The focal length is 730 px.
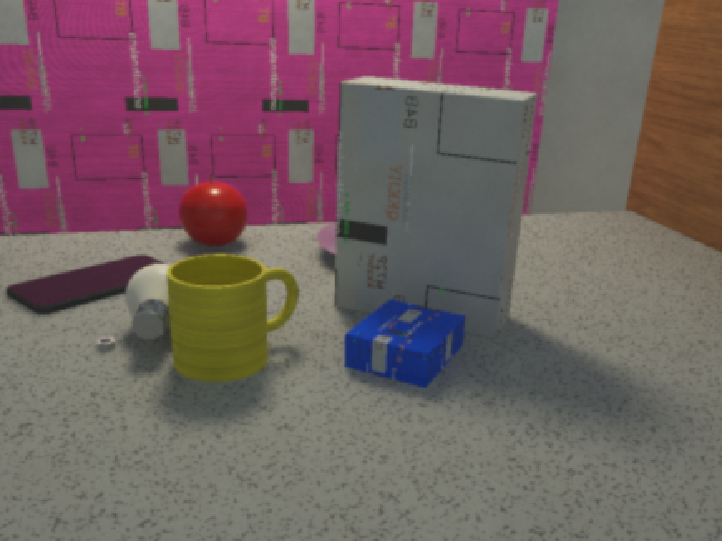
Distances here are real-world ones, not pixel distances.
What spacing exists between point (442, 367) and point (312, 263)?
0.276m

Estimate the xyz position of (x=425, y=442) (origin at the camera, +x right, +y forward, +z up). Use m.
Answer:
(0.045, 0.489, -0.117)

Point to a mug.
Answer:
(223, 314)

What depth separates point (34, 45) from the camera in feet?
3.633

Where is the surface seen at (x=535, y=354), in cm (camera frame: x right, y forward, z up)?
(15.2, 62.2, -7.3)

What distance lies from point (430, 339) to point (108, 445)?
24.7 cm

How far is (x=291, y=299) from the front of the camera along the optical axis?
2.021ft

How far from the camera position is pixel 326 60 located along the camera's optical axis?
1226mm

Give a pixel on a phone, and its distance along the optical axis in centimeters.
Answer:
(78, 284), 71.3 centimeters

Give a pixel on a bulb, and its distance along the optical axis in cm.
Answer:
[150, 301], 59.7 cm

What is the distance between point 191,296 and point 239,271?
7.1 centimetres

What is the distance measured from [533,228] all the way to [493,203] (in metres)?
0.395

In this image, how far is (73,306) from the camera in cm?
68.0

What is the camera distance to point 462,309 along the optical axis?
2.137 feet

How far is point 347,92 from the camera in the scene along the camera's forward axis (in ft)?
2.075

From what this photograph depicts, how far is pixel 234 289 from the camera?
21.17 inches

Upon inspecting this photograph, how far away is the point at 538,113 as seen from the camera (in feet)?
4.472
